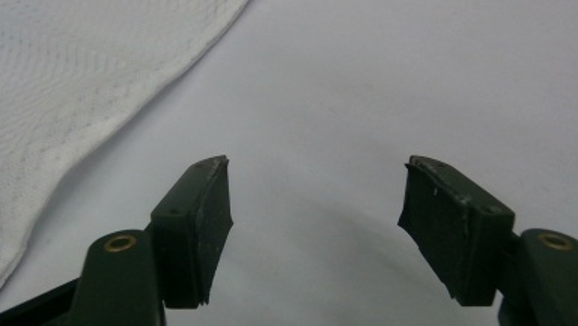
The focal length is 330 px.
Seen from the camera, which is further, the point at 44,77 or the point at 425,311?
the point at 44,77

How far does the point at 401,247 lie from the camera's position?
138 mm

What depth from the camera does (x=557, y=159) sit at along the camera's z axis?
0.495 feet

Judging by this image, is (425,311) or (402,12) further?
(402,12)

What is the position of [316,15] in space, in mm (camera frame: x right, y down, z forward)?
(17, -88, 197)

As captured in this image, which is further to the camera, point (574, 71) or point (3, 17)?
point (3, 17)

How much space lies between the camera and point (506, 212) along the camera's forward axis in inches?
2.73

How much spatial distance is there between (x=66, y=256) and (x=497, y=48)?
240mm

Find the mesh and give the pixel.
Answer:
(79, 86)

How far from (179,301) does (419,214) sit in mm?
67

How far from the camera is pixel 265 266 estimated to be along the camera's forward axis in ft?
0.454

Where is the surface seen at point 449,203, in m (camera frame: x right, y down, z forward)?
(0.040, 0.010, 0.079)

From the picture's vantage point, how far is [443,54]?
7.10 inches

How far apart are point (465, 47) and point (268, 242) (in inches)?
6.03

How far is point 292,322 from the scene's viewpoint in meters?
0.129

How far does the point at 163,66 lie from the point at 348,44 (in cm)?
10.3

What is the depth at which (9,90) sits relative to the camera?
0.562ft

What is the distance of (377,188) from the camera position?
15.1 cm
